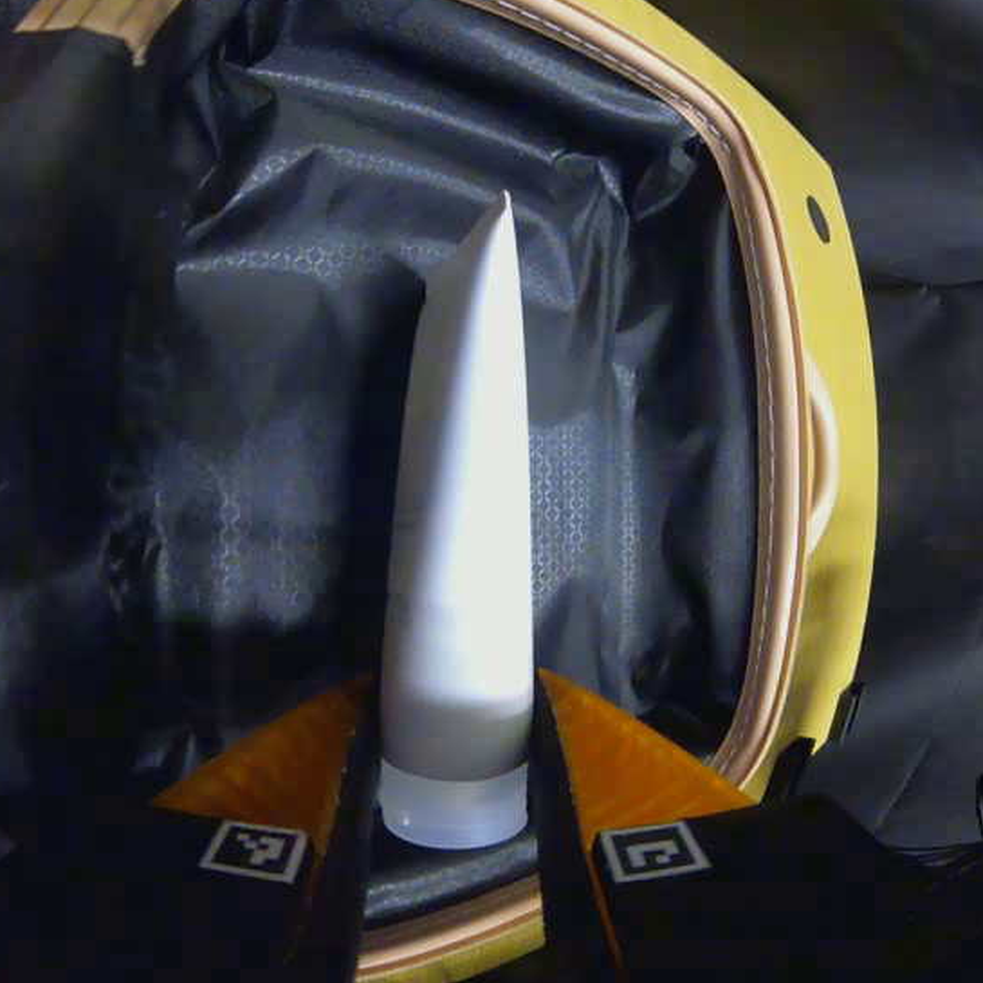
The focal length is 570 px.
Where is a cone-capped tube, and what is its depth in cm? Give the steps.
Position in the image: (459, 617)
Opposite edges: (394, 522), (529, 522)
Apparent size = 529 - 394 = 135 px
Physical size ≈ 2.8 cm
Depth = focal length * physical size / apparent size = 570 * 2.8 / 135 = 11.8 cm
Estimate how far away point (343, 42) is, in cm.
12.4
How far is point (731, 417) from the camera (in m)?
0.192
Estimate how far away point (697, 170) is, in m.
0.194
